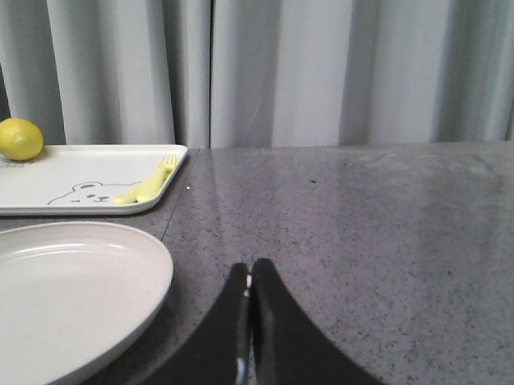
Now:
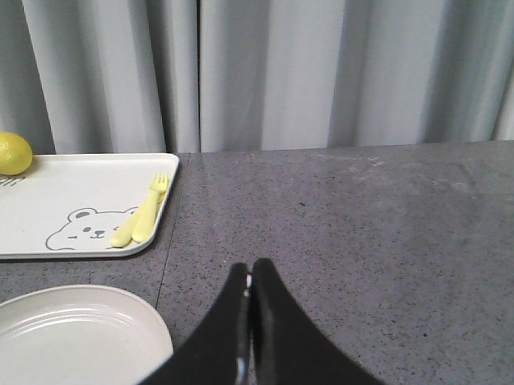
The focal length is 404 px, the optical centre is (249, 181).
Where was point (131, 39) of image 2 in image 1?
[146, 33]
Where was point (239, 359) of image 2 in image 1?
on the gripper
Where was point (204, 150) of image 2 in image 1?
[213, 146]
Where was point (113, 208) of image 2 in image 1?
[119, 182]
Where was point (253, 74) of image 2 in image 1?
[263, 72]
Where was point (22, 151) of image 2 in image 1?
[33, 136]
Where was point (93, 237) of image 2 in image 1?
[96, 201]
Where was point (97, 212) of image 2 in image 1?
[102, 184]
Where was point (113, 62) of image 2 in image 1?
[127, 57]
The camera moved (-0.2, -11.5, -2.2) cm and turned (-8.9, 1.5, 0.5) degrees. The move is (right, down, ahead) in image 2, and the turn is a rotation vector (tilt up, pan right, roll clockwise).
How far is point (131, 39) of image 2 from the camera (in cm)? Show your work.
Same point in image 1: (146, 33)
Lens distortion: small
With the camera's turn undone = (146, 33) rotated by (8.9, -1.5, -0.5) degrees = (125, -44)
Parallax in y = -44 - 39 = -83 px
Pixels from centre = -44 - 181 = -225 px
Depth = (focal length · move down - pixels from centre · move ahead) / parallax = (404 · (-11.5) - (-225) · (-2.2)) / (-83) = (-4646 - 495) / (-83) = -5141 / (-83) = 61.9 cm
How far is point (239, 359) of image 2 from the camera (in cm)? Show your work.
Same point in image 1: it moves with the camera, so can't triangulate
Depth ≈ 6.9 cm
